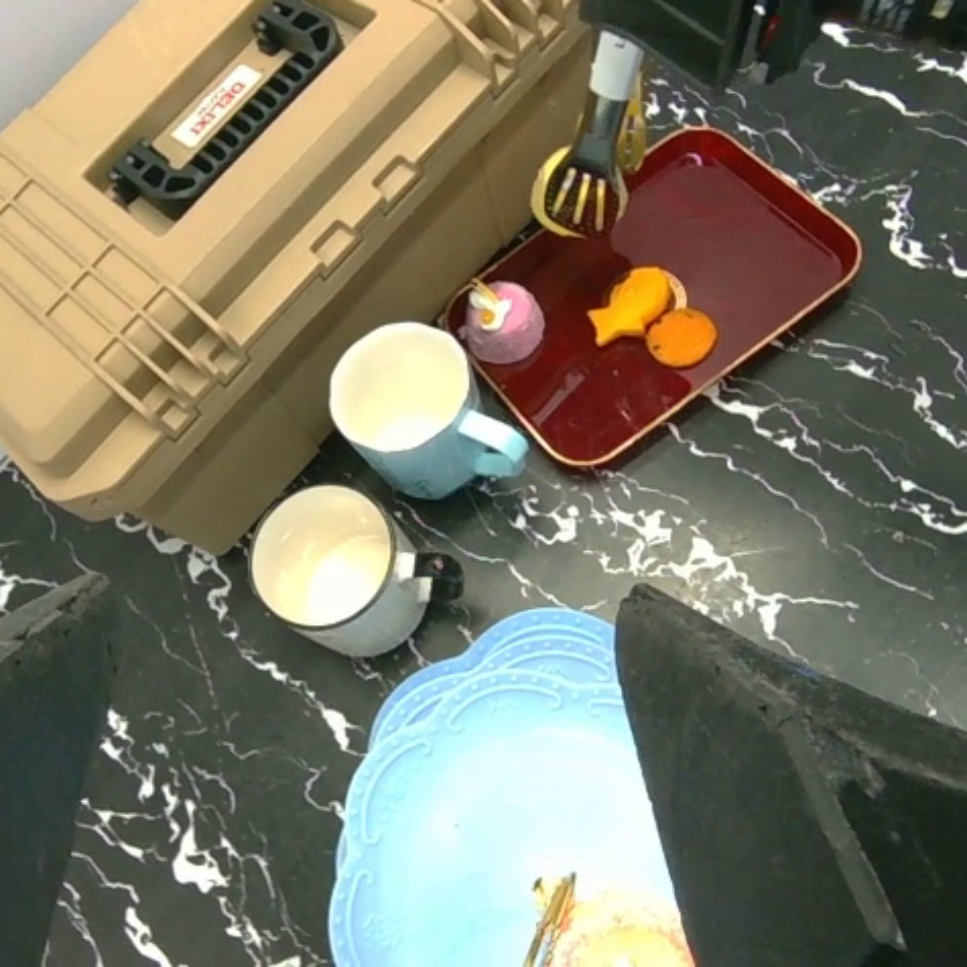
Quick one: is the white mug at pixel x=328, y=561 under 2 inches wide? Answer yes or no.
No

What's the camera depth reading for the white mug at pixel x=328, y=561?
Roughly 19.6 inches.

Kindly provide the distance between the white mug at pixel x=328, y=561 and the dark-red tray at pixel x=752, y=236.
About 14.4 inches, straight-line.

